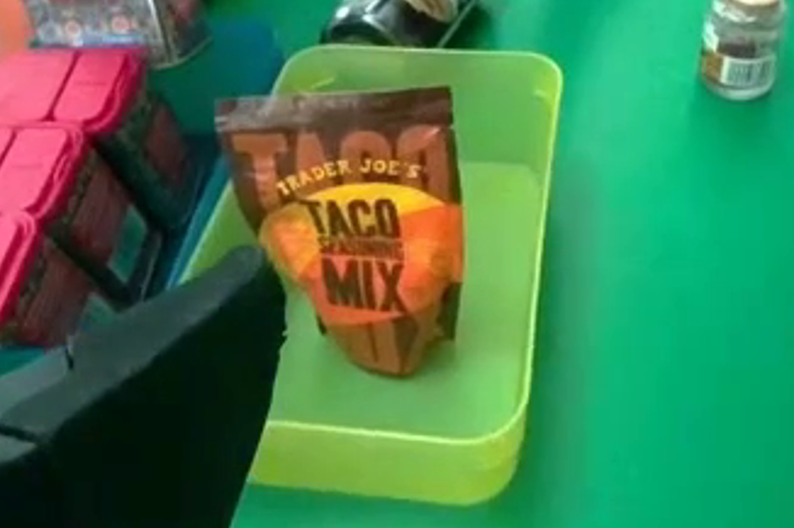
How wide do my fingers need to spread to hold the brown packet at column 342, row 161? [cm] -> 7.1 cm
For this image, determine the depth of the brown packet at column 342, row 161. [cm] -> 26.1 cm
